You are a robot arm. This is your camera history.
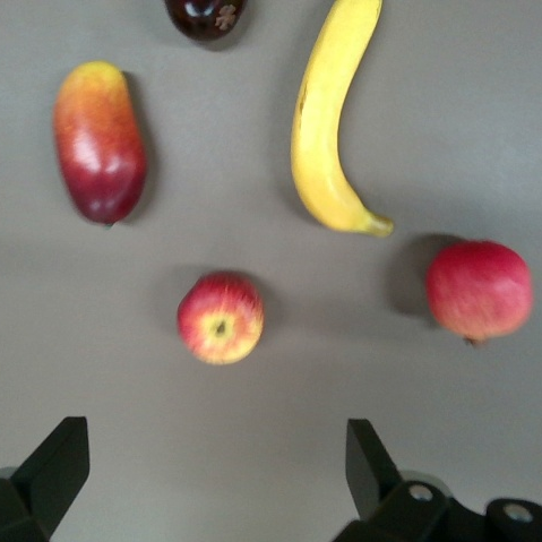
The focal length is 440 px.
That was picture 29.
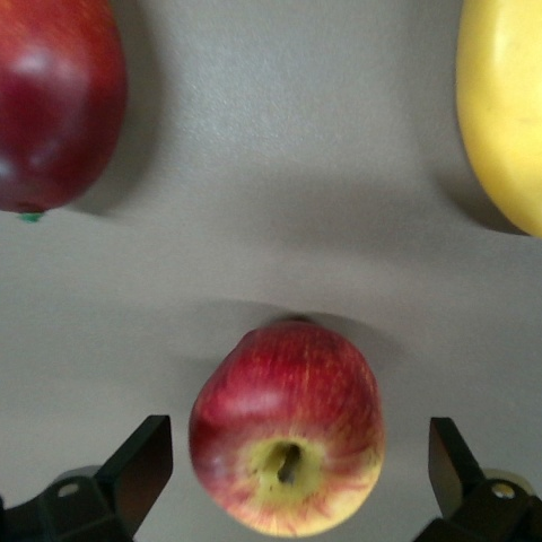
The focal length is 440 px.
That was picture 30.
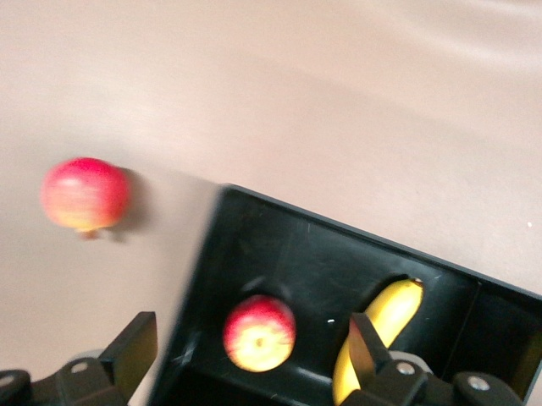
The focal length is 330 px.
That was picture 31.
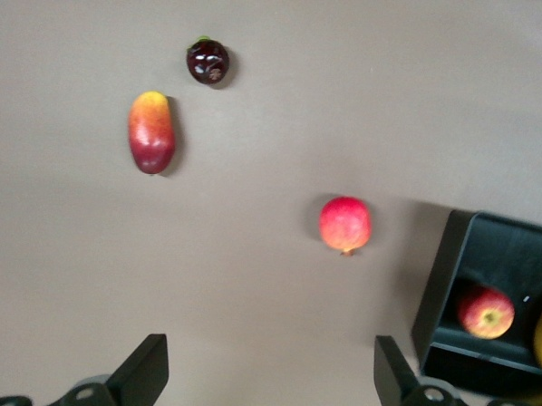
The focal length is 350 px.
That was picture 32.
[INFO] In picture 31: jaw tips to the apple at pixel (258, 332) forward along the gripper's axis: 156 mm
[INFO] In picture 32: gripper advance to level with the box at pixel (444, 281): 303 mm
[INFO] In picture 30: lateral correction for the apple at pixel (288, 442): left: 3 mm
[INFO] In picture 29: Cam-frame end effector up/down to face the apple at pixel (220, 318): up
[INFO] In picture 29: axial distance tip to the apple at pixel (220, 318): 183 mm
